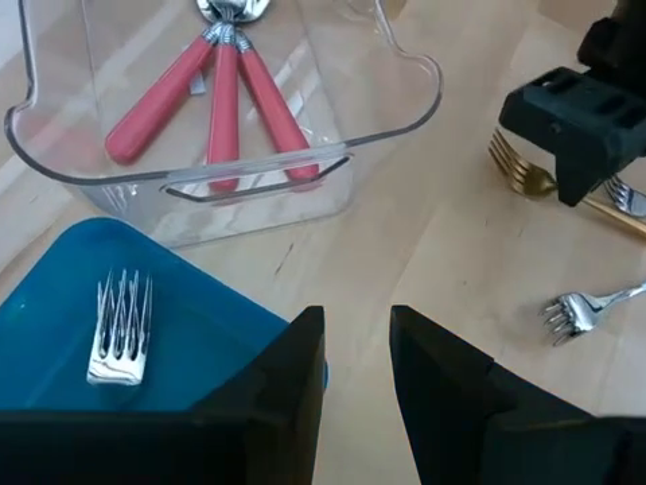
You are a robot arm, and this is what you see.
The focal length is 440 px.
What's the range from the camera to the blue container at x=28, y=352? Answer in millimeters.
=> approximately 191 mm
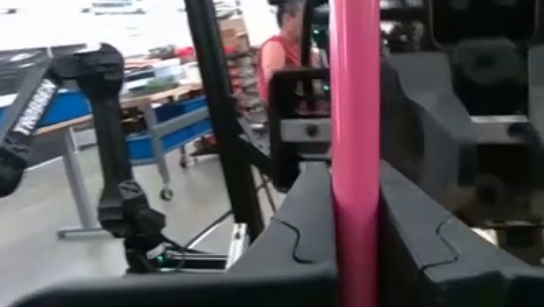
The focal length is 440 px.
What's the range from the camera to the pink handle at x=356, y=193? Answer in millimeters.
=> approximately 82 mm
